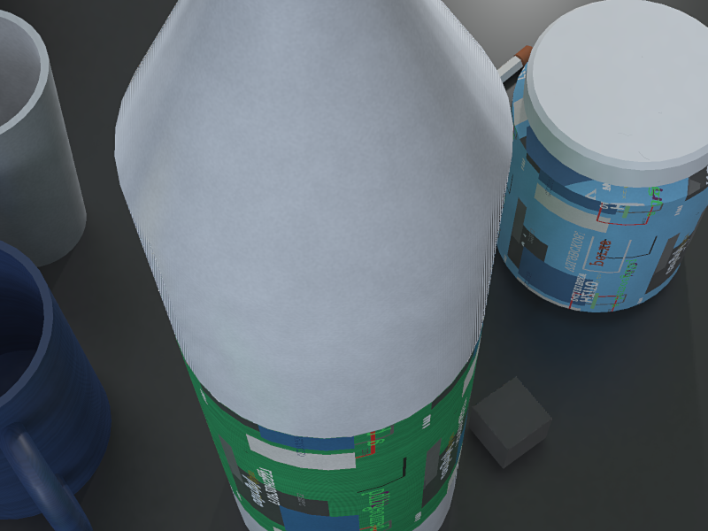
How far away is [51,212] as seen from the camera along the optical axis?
1.563ft

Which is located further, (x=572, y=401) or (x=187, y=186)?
(x=572, y=401)

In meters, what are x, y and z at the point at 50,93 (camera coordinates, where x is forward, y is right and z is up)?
(0.432, -0.113, 0.064)

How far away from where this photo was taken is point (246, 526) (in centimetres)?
45.0

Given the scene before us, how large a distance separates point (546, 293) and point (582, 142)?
0.099m

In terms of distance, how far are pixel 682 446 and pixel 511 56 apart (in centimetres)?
20.5

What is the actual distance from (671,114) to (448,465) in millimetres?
145

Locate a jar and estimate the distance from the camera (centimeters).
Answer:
[607,155], 39.7 centimeters

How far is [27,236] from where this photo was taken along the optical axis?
0.481 m

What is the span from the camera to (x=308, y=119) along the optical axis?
213 millimetres

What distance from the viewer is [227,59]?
0.691ft

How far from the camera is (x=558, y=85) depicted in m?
0.412

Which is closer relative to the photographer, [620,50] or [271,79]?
[271,79]

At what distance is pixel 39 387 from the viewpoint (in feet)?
1.269

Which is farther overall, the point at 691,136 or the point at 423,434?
the point at 691,136

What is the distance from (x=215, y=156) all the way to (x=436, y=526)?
0.253 metres

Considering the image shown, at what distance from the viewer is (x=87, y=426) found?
1.438ft

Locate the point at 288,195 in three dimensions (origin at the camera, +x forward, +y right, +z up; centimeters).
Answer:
(22.1, -1.2, 1.3)
